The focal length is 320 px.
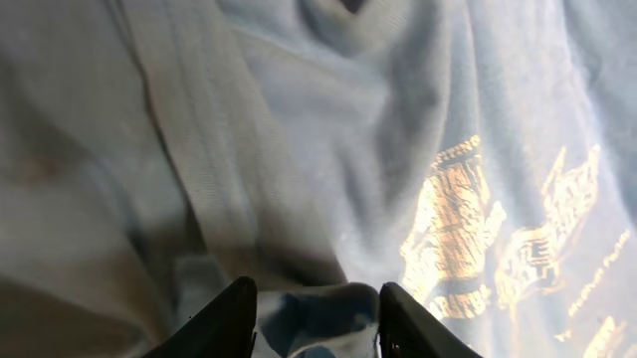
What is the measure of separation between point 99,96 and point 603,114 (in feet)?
0.84

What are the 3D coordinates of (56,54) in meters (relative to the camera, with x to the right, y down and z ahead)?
(-0.071, -0.034, 0.086)

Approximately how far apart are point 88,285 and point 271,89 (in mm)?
85

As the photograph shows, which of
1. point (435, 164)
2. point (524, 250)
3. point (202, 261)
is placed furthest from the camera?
point (524, 250)

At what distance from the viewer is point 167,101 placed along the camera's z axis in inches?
3.89

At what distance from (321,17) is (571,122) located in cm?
16.0

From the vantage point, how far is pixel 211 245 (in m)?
0.11

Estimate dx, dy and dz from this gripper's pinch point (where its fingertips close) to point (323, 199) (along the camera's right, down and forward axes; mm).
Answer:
(3, -26, 32)

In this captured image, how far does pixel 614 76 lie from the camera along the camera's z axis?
191mm

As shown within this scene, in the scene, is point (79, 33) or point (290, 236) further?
point (290, 236)

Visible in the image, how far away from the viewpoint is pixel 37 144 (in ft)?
0.29

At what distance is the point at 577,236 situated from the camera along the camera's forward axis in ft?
0.67

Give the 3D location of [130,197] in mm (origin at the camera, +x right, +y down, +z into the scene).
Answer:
(-59, 5, 100)

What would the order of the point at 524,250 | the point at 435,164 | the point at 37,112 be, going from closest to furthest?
the point at 37,112, the point at 435,164, the point at 524,250

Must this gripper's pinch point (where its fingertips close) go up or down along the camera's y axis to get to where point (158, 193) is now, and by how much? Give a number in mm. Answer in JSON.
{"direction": "up", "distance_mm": 29}

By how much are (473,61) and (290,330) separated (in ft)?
0.44

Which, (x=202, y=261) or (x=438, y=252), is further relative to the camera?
(x=438, y=252)

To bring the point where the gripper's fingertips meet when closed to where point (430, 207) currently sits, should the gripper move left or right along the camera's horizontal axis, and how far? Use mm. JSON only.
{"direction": "right", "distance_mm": 52}

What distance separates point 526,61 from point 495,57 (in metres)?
0.02

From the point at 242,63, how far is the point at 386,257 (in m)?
0.10

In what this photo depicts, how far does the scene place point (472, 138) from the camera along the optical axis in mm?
152

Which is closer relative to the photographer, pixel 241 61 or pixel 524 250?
pixel 241 61

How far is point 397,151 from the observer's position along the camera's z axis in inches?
5.35

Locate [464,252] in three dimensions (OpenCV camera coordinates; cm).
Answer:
(7.4, 3.7, 16.5)

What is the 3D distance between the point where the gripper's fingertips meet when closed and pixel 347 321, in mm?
17

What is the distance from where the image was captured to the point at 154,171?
0.10 meters

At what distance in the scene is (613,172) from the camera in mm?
207
